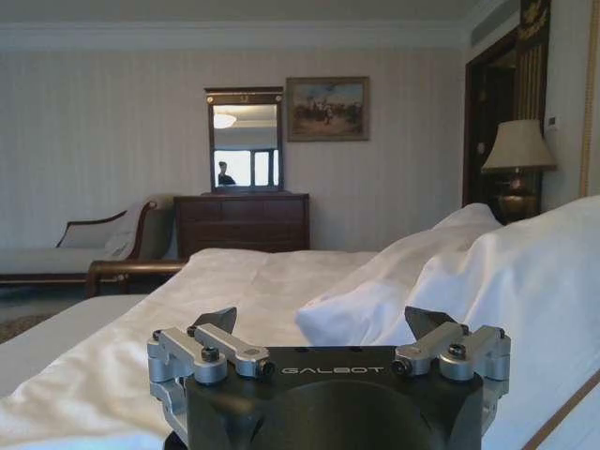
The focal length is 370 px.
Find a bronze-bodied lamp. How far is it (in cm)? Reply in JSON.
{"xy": [519, 152], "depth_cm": 226.2}
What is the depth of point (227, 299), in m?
0.939
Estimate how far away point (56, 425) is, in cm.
44.9
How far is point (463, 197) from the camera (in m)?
3.586
